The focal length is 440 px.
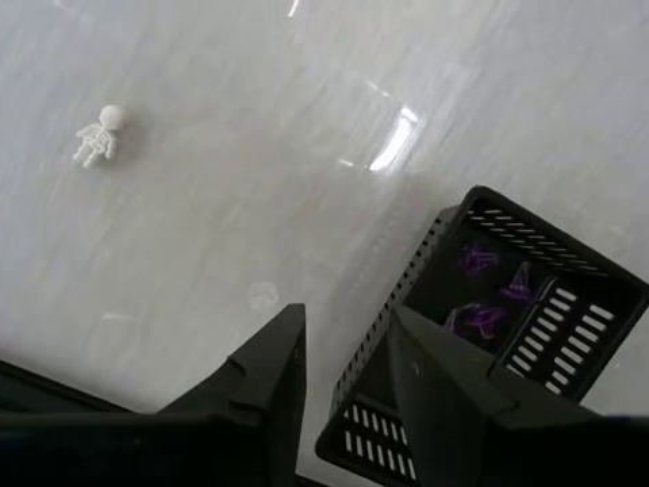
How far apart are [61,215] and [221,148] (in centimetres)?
9.5

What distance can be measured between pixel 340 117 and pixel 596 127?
5.84 inches

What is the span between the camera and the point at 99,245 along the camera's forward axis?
0.239m

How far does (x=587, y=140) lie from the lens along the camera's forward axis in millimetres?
255

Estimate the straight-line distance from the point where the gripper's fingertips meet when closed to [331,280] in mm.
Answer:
148

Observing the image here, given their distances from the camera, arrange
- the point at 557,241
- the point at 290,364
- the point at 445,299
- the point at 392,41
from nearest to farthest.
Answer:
1. the point at 290,364
2. the point at 557,241
3. the point at 392,41
4. the point at 445,299

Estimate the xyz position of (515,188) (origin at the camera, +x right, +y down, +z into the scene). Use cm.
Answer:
(11.1, -3.2, 25.7)

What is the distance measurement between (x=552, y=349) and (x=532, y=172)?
0.101 meters

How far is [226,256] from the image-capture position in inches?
9.77

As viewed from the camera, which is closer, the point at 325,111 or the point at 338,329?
the point at 325,111

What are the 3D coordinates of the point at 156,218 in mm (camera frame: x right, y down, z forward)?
(-94, -14, 240)

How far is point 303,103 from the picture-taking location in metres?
0.235

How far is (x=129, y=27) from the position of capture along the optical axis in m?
0.218

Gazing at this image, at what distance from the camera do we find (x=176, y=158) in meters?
0.234

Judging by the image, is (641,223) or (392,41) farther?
(641,223)

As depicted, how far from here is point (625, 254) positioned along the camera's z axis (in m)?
0.273

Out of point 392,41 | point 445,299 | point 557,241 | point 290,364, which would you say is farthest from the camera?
point 445,299

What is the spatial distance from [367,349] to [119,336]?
0.473ft

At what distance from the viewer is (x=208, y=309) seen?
0.254 meters

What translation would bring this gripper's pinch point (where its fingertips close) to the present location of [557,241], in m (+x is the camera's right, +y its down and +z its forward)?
(0.105, -0.021, 0.103)

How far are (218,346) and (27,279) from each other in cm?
11.4

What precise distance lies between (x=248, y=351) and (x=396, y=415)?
22.4 cm

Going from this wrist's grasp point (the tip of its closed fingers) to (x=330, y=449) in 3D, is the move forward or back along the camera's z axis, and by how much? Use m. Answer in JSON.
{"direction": "forward", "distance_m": 0.113}

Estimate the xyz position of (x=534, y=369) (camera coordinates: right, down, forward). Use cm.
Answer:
(12.0, 7.2, 25.3)

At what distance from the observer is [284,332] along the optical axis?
3.45 inches

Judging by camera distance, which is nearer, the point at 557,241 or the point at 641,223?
the point at 557,241

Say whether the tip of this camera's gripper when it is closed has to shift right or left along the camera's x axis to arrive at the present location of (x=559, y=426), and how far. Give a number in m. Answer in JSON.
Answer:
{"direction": "right", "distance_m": 0.018}
